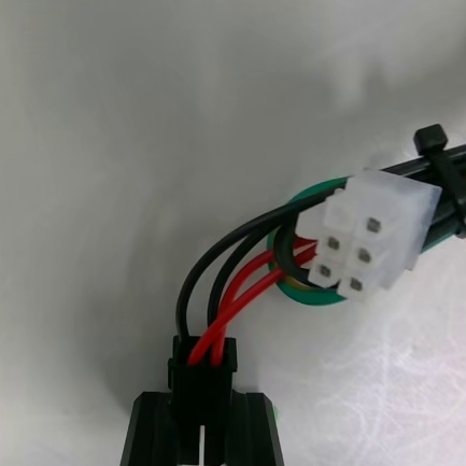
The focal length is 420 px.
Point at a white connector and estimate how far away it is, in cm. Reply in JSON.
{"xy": [364, 236], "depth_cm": 6.8}
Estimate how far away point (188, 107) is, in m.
0.09
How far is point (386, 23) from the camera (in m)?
0.08
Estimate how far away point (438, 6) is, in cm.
8.0
